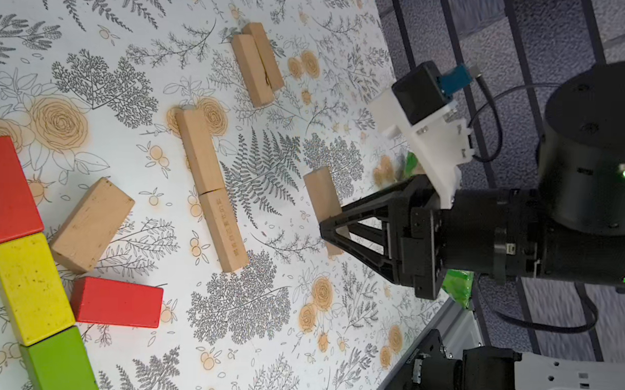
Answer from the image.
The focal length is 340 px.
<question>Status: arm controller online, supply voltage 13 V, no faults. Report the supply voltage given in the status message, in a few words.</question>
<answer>13 V</answer>
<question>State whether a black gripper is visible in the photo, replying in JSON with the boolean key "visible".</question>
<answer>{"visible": true}</answer>
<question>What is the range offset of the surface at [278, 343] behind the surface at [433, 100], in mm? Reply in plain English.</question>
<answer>Looks like 99 millimetres.</answer>
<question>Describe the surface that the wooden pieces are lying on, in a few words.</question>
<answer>A white surface with a floral print</answer>
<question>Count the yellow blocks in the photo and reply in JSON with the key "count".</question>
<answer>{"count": 1}</answer>
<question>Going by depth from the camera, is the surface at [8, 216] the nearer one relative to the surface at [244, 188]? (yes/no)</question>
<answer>yes</answer>
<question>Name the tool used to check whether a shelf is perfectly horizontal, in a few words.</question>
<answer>A spirit level</answer>
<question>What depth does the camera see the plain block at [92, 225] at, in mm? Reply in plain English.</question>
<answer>Somewhere near 216 millimetres.</answer>
